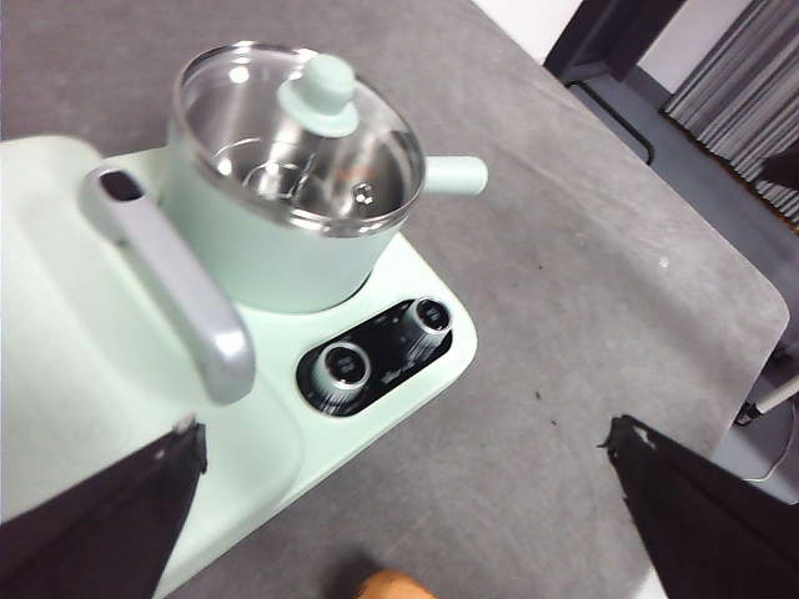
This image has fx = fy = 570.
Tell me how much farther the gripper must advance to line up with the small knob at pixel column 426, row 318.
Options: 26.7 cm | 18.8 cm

26.7 cm

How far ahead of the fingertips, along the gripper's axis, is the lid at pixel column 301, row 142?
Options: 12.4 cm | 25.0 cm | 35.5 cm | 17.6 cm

25.0 cm

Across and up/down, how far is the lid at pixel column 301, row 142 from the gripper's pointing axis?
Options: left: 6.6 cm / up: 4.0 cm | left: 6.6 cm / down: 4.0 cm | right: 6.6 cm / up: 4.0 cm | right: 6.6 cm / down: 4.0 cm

left: 6.6 cm / up: 4.0 cm

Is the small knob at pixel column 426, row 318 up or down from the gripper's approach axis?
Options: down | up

down

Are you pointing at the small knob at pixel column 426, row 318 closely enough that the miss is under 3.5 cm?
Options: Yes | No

No

